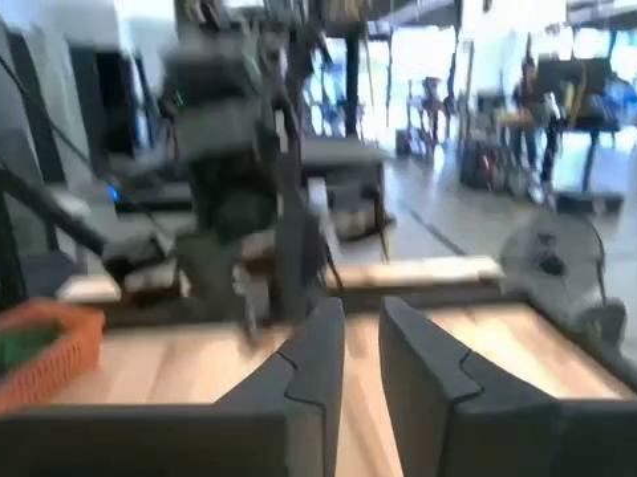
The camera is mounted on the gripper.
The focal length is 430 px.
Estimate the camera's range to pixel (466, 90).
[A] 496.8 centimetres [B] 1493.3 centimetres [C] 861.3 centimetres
A
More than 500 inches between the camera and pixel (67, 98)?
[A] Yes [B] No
B
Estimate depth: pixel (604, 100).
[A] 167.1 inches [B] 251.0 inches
A
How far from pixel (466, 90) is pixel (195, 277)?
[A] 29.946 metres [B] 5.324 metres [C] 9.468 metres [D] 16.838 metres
B
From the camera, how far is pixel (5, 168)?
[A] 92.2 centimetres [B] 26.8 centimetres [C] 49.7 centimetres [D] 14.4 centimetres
C
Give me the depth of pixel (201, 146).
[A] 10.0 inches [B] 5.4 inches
A
